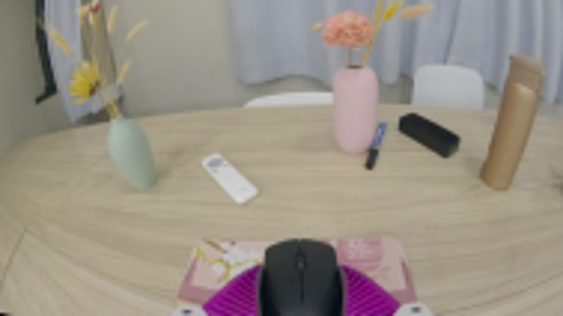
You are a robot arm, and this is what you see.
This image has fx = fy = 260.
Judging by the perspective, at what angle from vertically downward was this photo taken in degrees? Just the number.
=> 56
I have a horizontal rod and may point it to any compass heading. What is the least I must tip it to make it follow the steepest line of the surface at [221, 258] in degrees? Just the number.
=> 1
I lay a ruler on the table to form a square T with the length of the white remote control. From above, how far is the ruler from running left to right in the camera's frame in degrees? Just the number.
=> 32
